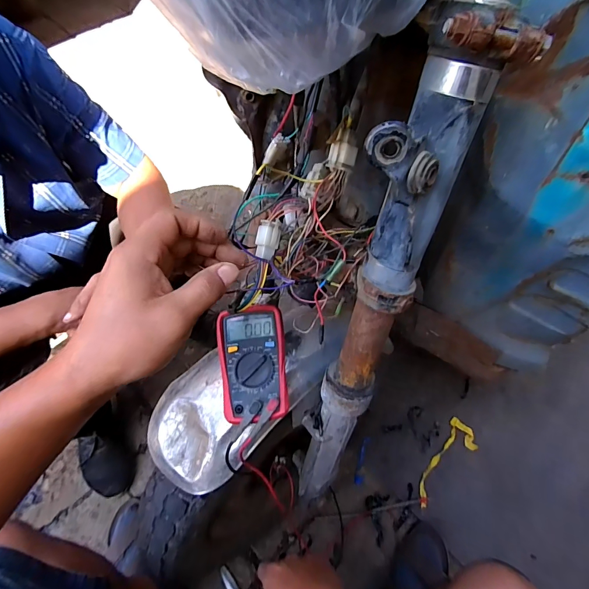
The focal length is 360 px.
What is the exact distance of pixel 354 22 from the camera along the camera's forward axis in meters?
0.18

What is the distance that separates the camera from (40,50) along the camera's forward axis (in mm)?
518

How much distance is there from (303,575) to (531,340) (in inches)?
19.31

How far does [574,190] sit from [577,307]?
0.665ft

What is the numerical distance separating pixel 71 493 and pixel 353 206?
3.221 ft

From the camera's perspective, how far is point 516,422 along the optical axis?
0.89 meters

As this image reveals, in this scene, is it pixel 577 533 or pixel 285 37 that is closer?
pixel 285 37

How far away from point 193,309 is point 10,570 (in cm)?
41.6

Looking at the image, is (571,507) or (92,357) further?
(571,507)

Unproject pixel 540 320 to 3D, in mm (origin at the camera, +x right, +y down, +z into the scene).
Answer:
(375, 39, 520)

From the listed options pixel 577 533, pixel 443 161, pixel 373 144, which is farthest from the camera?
pixel 577 533

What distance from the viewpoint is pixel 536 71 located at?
0.955 ft

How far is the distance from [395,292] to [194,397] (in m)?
0.28

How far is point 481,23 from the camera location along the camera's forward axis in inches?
7.21

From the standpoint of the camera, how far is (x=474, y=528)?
0.80 m

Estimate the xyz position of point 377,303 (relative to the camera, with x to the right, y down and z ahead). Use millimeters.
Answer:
(78, 8, 326)

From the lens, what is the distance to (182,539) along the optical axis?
1.617ft

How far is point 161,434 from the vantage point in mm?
468

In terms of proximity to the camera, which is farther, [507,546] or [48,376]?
[507,546]

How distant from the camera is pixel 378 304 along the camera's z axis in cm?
32.7

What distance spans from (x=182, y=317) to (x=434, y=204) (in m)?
0.20

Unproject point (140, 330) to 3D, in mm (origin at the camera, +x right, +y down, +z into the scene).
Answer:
(-98, 22, 240)

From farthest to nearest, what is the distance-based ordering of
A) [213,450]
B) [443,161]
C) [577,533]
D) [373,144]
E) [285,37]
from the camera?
1. [577,533]
2. [213,450]
3. [443,161]
4. [373,144]
5. [285,37]
